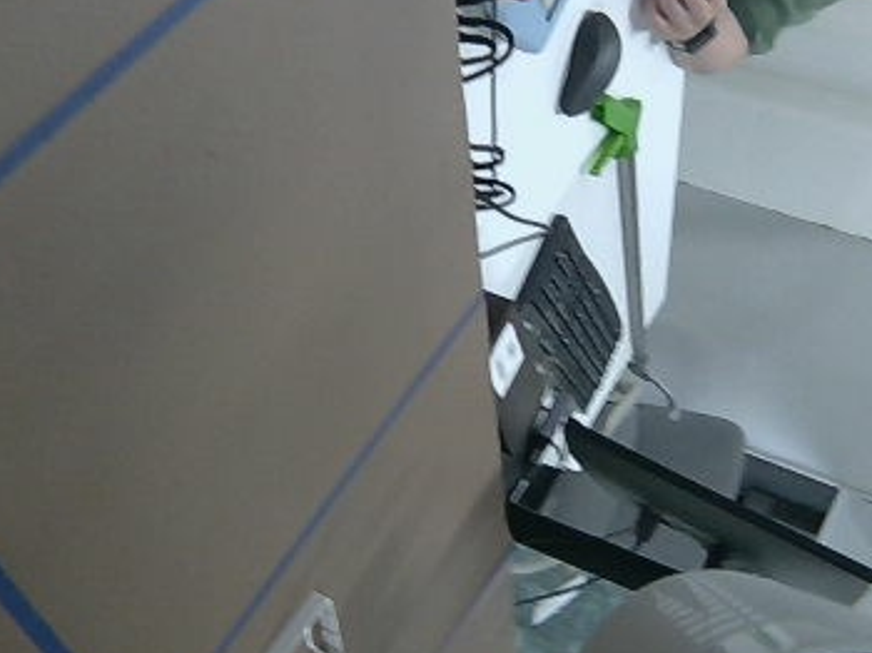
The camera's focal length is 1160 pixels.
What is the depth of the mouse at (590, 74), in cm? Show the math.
Physical span: about 10.6 cm
Edge pixels: (580, 113), (605, 17)
Span in pixels = sqrt((605 - 580)^2 + (113 - 17)^2) = 99 px
Distance from the camera = focal length * physical span / span in pixels = 1160 * 10.6 / 99 = 124.2 cm
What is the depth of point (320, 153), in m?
0.631
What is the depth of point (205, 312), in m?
0.585
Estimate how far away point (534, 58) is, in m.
1.130
